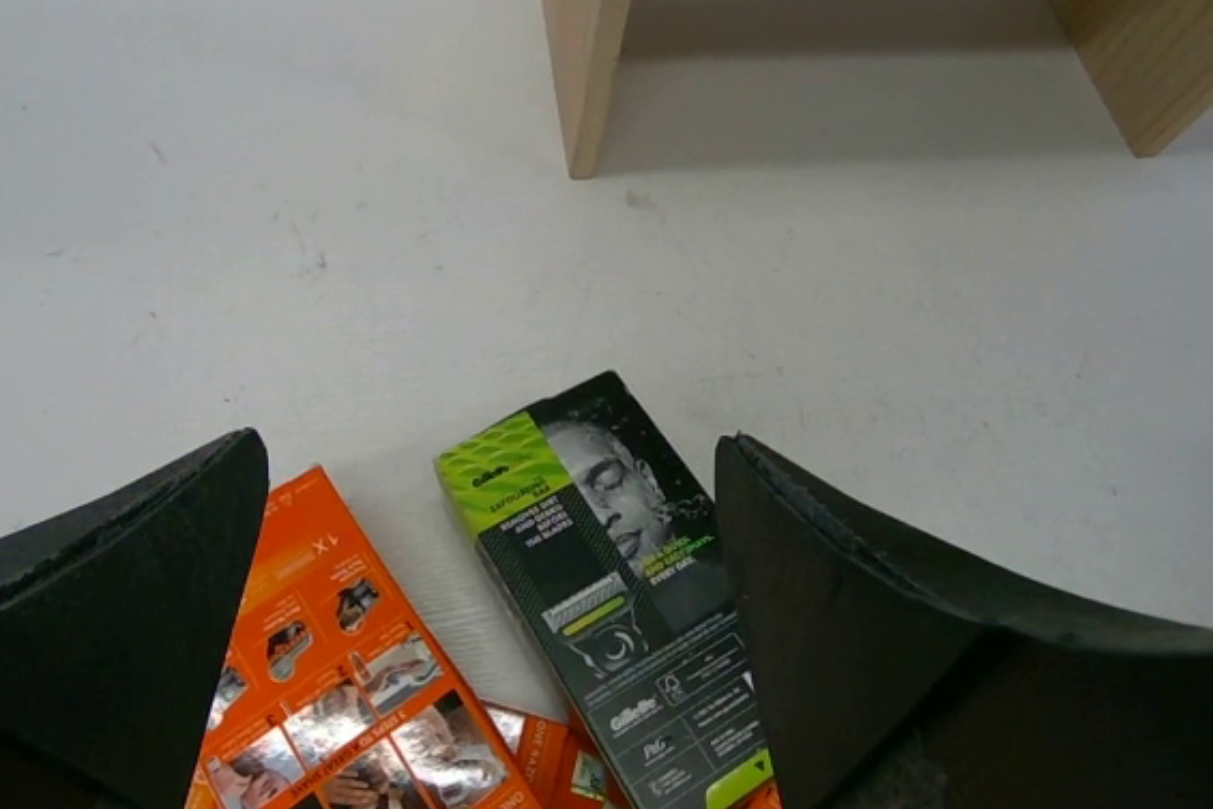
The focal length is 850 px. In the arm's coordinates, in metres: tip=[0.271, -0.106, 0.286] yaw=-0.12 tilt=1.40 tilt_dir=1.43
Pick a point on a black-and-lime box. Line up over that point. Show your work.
Black-and-lime box: pixel (591, 522)
Spot straight below the gripper: (474, 677)
Gap right in the picture ≈ 0.047 m
Gap up in the picture ≈ 0.054 m
Picture right, in the arm's axes = (cos(yaw), sin(yaw)) = (cos(-0.12), sin(-0.12)) = (0.993, -0.120)
Picture up, in the arm's axes = (-sin(yaw), cos(yaw)) = (0.120, 0.993)
Move = gap right · picture right + gap up · picture up = 0.047 · (0.993, -0.120) + 0.054 · (0.120, 0.993) = (0.053, 0.048) m
New position = tip + move = (0.271, -0.106) + (0.053, 0.048) = (0.324, -0.058) m
Distance to move = √(0.053² + 0.048²) = 0.072 m
Lined up already (within 0.02 m)? 0.072 ≥ 0.02, so no
